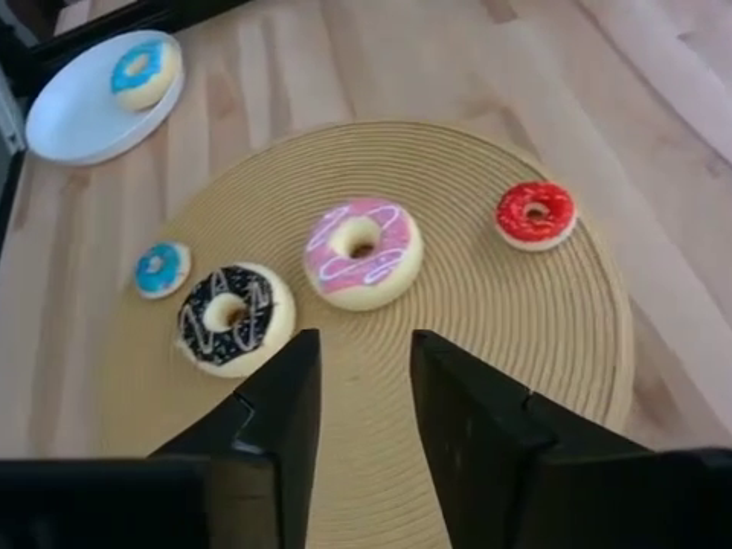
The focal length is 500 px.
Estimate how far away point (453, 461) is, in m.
0.09
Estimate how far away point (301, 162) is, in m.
0.42
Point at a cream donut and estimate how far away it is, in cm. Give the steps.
Position in the image: (363, 252)
Edges: (309, 281), (417, 227)
Size in pixels = sqrt((417 - 309)**2 + (281 - 227)**2) = 121 px
True size ~ 7.9 cm
Depth = focal length * true size / size in pixels = 500 * 7.9 / 121 = 32.6 cm
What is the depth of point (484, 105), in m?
0.40
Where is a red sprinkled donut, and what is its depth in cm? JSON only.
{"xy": [536, 215], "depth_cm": 32.4}
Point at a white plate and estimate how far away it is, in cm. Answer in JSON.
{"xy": [81, 128], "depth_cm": 53.9}
